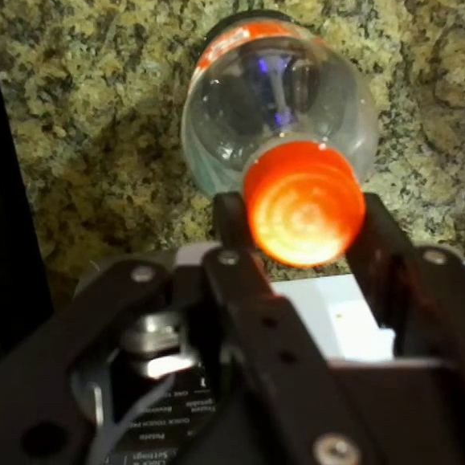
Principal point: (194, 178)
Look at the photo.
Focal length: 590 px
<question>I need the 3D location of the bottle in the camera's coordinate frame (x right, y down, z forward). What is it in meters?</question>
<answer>(0.027, -0.018, 0.191)</answer>
